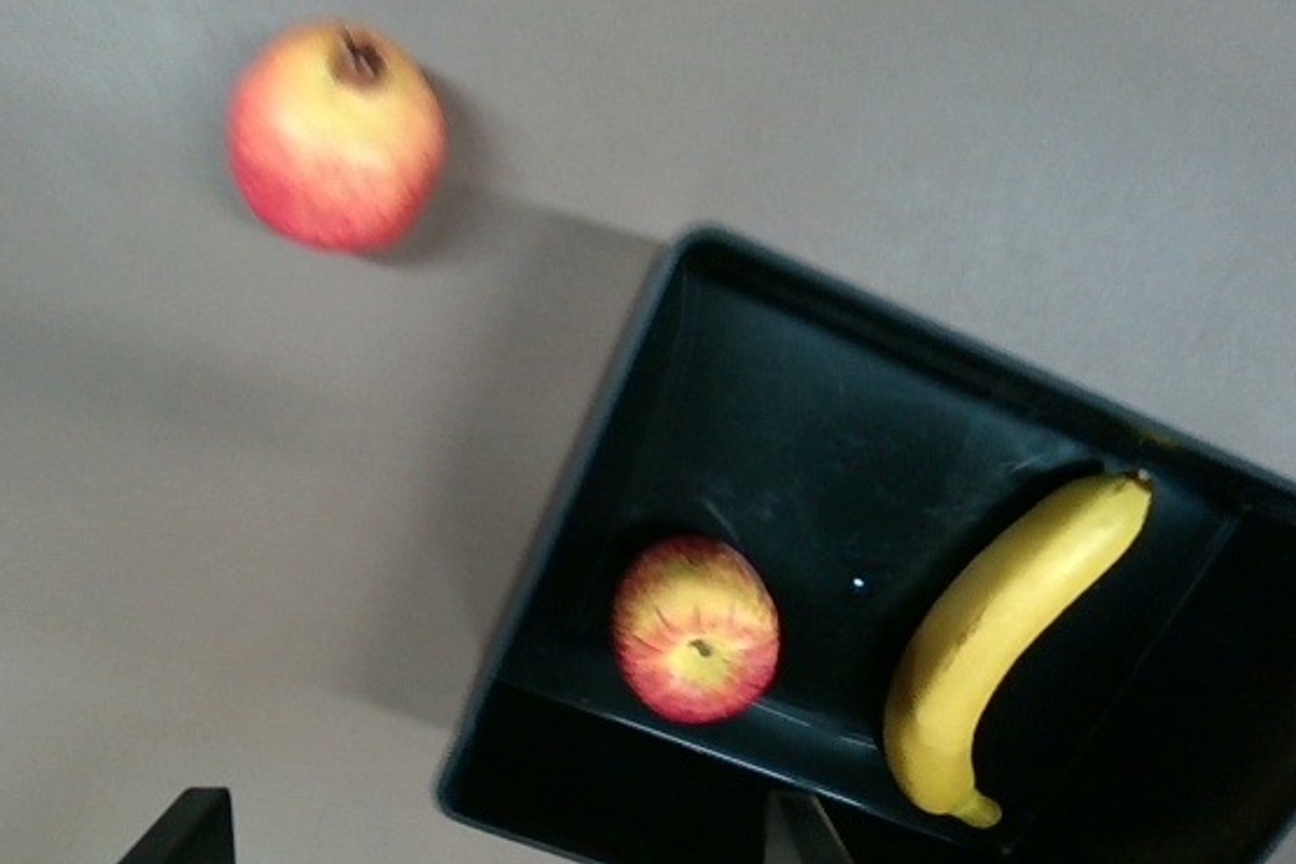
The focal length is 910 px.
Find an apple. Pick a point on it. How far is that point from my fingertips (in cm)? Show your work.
Where the fingertips would meet: pixel (499, 840), depth ≈ 16.4 cm
Apple: pixel (697, 626), depth ≈ 36.6 cm
Ahead = object depth - fingertip depth = 36.6 - 16.4 = 20.2 cm
Right of the fingertips ≈ 6.7 cm
Down from the fingertips ≈ -1.0 cm
Distance = √(ahead² + right² + down²) = √(20.2² + 6.7² + (-1.0)²) = 21.3 cm
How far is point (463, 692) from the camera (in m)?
0.453
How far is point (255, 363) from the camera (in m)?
0.399
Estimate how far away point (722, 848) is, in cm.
40.3
